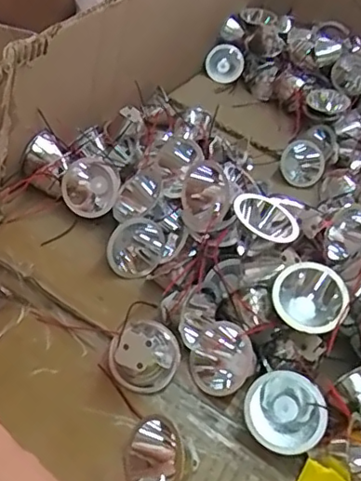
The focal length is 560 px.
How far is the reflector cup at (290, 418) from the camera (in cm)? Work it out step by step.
Edge pixels: (285, 370), (285, 456)
Actual size ≈ 4.9 cm
Size in pixels = 456 - 370 = 86 px
Distance from the camera = focal length · actual size / size in pixels = 560 · 4.9 / 86 = 31.9 cm
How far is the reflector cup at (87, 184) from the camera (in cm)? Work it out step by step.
Edge pixels: (90, 157), (90, 219)
Actual size ≈ 4.8 cm
Size in pixels = 219 - 157 = 62 px
Distance from the camera = focal length · actual size / size in pixels = 560 · 4.8 / 62 = 43.4 cm
